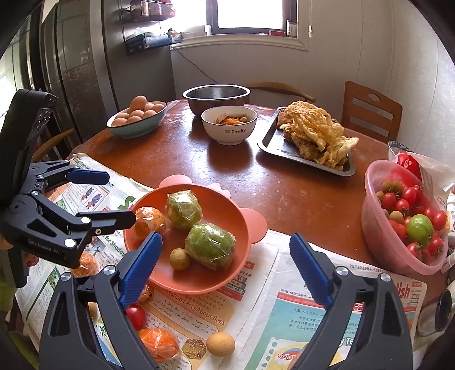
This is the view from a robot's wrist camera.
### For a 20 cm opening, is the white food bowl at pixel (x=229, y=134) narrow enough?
yes

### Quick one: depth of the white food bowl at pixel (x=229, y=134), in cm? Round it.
31 cm

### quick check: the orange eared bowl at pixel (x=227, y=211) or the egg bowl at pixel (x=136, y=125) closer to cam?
the orange eared bowl

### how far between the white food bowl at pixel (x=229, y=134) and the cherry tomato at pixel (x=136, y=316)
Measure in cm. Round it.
31 cm

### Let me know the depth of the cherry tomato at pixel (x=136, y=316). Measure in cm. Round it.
12 cm

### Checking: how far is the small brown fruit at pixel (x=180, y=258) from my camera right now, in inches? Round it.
6 in

